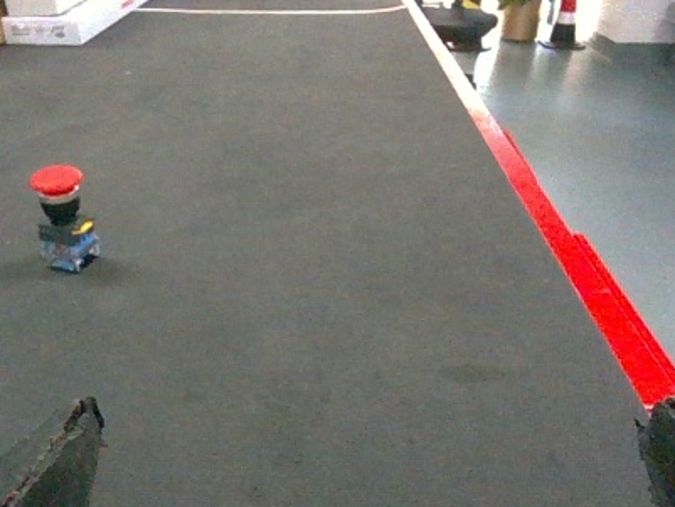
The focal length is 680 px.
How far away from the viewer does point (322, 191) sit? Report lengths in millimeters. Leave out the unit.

689

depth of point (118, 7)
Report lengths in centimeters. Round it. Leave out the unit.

135

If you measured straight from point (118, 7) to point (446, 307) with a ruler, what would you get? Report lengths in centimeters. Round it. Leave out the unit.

112

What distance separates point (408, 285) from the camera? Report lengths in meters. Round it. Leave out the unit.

0.54

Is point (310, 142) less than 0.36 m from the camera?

nope

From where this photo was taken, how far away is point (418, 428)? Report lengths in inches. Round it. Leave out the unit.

16

